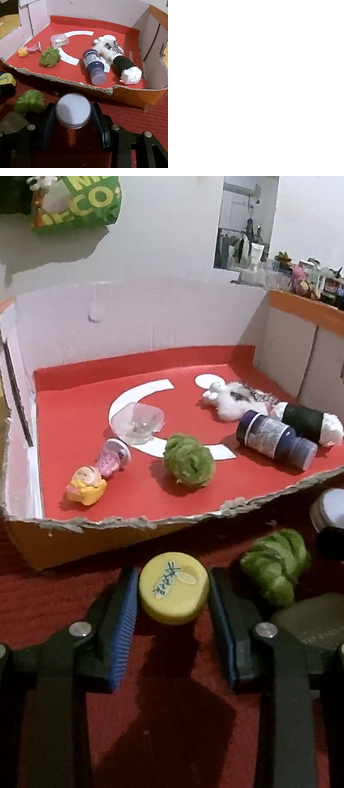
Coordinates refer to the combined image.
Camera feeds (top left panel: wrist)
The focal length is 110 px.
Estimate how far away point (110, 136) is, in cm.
7.2
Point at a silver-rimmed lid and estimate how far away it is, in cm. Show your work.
Location: (73, 110)
Opposite edges: (55, 110), (91, 112)
Apparent size = sqrt((91 - 55)^2 + (112 - 110)^2) = 36 px
Physical size: about 3.5 cm
Distance = focal length * physical size / apparent size = 110 * 3.5 / 36 = 10.7 cm
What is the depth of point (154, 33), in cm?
15.5
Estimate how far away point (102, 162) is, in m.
0.098
